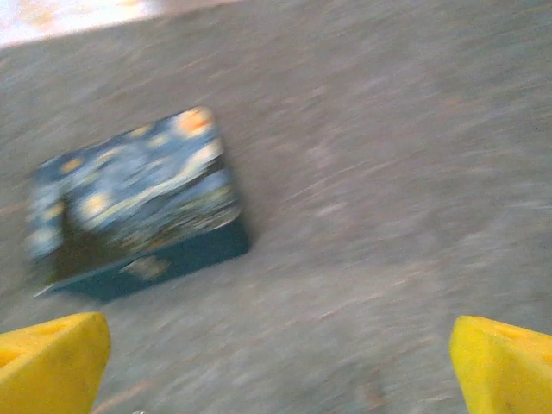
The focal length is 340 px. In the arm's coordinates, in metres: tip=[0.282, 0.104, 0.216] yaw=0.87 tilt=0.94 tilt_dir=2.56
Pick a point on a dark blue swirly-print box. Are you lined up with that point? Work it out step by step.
Dark blue swirly-print box: pixel (129, 194)
Going straight down, the gripper lands at: (323, 362)
Error right in the image: about -0.150 m
Error up in the image: about 0.126 m
Image right, in the arm's axes = (cos(yaw), sin(yaw)) = (cos(0.87), sin(0.87)) = (0.645, 0.764)
Image up, in the arm's axes = (-sin(yaw), cos(yaw)) = (-0.764, 0.645)
Move = error right * image right + error up * image up = -0.150 * (0.645, 0.764) + 0.126 * (-0.764, 0.645) = (-0.193, -0.033) m
New position = tip + move = (0.282, 0.104) + (-0.193, -0.033) = (0.089, 0.071) m
Length of the move = sqrt((-0.193)^2 + (-0.033)^2) = 0.196 m
Lined up (within 0.02 m)? 0.196 >= 0.02, so no
